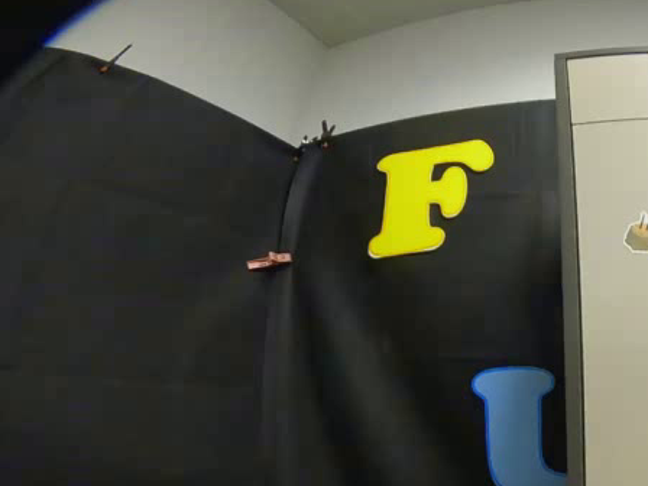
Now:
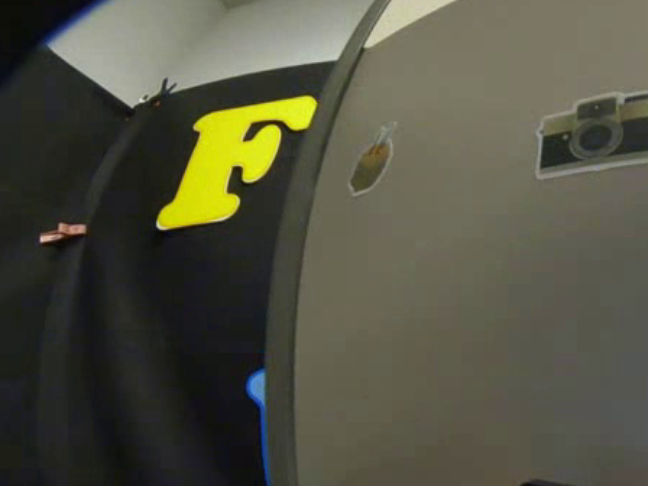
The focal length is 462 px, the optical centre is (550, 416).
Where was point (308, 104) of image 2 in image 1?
[484, 149]
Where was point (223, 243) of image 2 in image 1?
[430, 268]
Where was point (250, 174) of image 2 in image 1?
[449, 210]
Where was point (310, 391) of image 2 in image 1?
[602, 369]
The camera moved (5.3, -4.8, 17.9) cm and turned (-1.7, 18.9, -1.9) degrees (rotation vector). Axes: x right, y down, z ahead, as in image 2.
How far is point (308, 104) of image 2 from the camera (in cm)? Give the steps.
Match in image 1: (484, 149)
Lens distortion: too large to triangulate
Depth ≈ 60.3 cm
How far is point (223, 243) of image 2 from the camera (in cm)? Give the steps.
Match in image 1: (430, 268)
Lens distortion: too large to triangulate
Depth ≈ 59.7 cm
